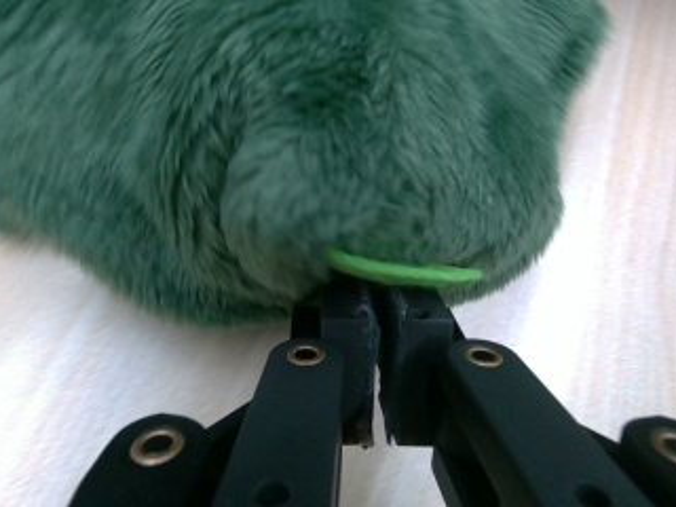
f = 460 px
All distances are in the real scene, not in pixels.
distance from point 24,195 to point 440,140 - 0.081 m.
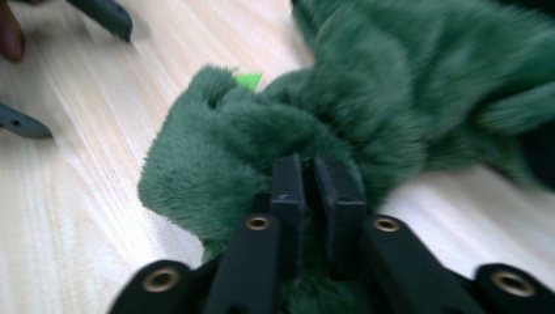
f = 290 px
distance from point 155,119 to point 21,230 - 0.085 m.
